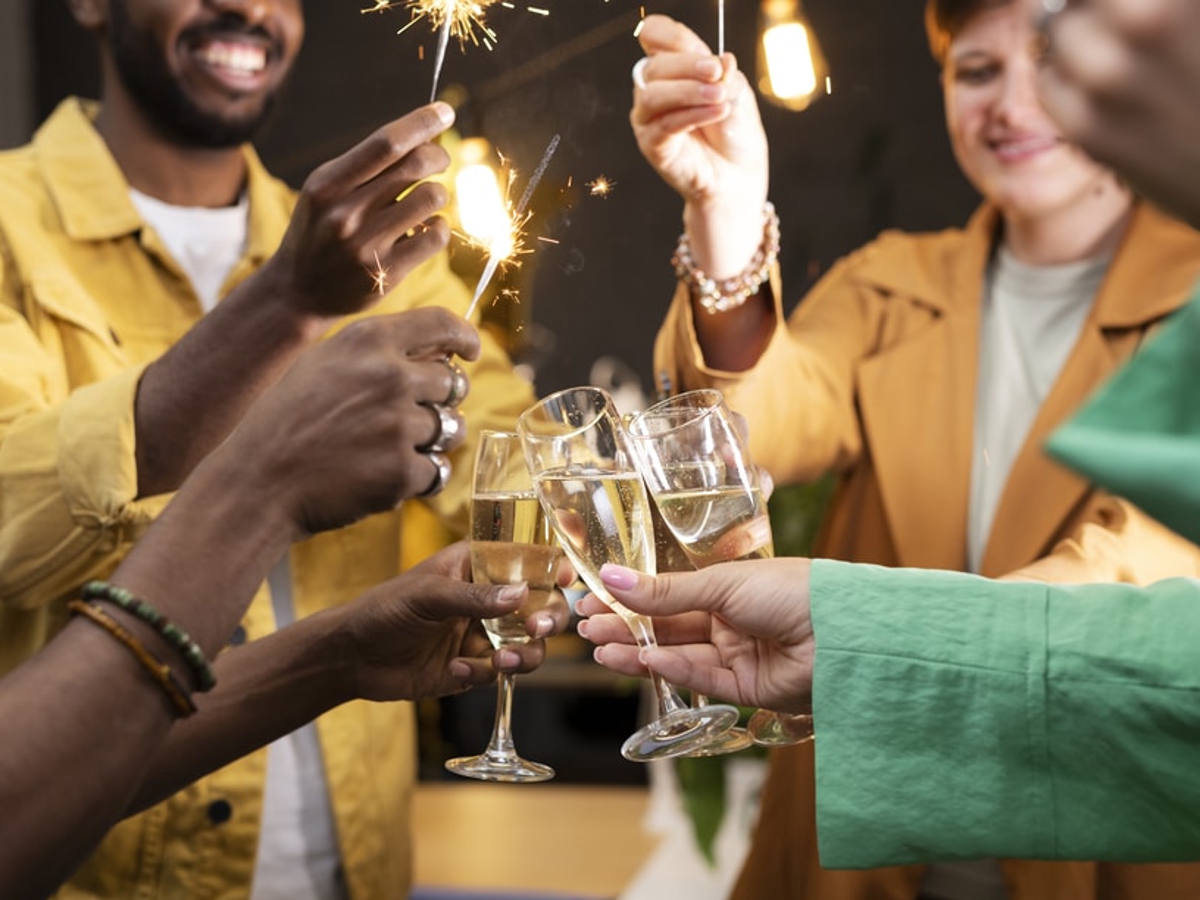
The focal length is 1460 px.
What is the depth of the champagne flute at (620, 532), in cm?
116.3
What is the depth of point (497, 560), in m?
1.196
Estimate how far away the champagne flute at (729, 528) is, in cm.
117.0
